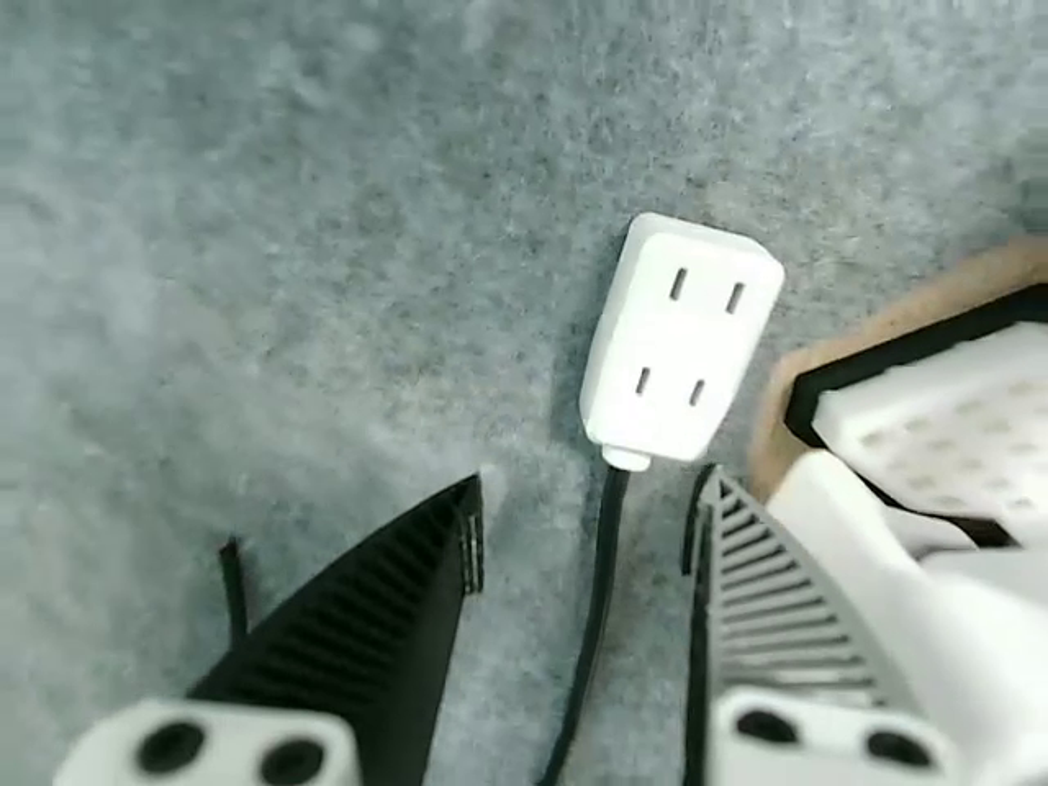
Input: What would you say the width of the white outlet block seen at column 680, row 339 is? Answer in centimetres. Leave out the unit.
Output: 3
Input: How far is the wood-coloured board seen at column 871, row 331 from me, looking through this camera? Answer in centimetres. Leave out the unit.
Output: 17
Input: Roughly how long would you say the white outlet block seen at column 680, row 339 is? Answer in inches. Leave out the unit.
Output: 2
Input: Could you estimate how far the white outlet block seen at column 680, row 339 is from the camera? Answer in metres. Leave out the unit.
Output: 0.15
